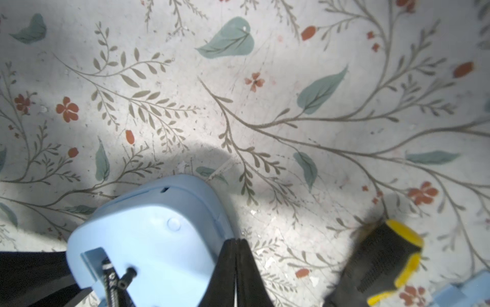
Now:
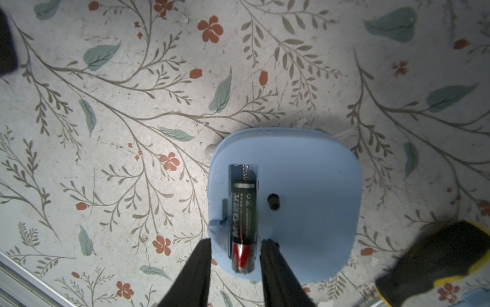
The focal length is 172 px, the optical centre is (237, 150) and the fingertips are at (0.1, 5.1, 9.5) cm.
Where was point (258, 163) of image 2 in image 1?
[105, 245]
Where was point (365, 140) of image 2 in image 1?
[250, 164]
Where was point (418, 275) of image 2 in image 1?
[352, 295]
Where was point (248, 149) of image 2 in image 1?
[94, 234]
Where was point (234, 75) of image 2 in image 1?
[105, 143]
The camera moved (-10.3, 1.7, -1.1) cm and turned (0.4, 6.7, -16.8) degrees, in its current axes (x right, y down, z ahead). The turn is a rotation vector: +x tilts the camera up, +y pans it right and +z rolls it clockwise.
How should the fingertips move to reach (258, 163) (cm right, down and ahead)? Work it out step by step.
Same point in image 1: (105, 245)
Lens distortion: small
Corrected for the turn = (105, 245) rotated by (-0.4, -6.7, 16.8) degrees = (43, 207)
Disparity in x = 43 − 258 = -215 px
Pixels from centre = 43 − 237 = -194 px
Depth = (focal length × move right − pixels from centre × move ahead) / disparity = (172 × (-10.3) − (-194) × (-1.1)) / (-215) = (-1771.6 − 213.4) / (-215) = -1985 / (-215) = 9.2 cm
Right of the camera = (x − centre x) × depth / focal length = (258 − 237) × 9.2 / 172 = 1.1 cm
Down from the camera = (y − centre y) × depth / focal length = (163 − 150) × 9.2 / 172 = 0.7 cm
Offset = (right, down, depth) − fingertips = (1.1, 0.7, 9.2) − (0.1, 5.1, 9.5) = (1.0, -4.4, -0.3) cm
Between the fingers? no
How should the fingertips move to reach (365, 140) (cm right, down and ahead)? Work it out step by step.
Same point in image 1: (250, 164)
Lens distortion: small
Corrected for the turn = (250, 164) rotated by (-0.4, -6.7, 16.8) degrees = (225, 165)
Disparity in x = 225 − 365 = -140 px
Pixels from centre = 225 − 237 = -12 px
Depth = (focal length × move right − pixels from centre × move ahead) / disparity = (172 × (-10.3) − (-12) × (-1.1)) / (-140) = (-1771.6 − 13.2) / (-140) = -1784.8 / (-140) = 12.7 cm
Right of the camera = (x − centre x) × depth / focal length = (365 − 237) × 12.7 / 172 = 9.5 cm
Down from the camera = (y − centre y) × depth / focal length = (140 − 150) × 12.7 / 172 = -0.7 cm
Offset = (right, down, depth) − fingertips = (9.5, -0.7, 12.7) − (0.1, 5.1, 9.5) = (9.4, -5.8, 3.2) cm
Between the fingers? no
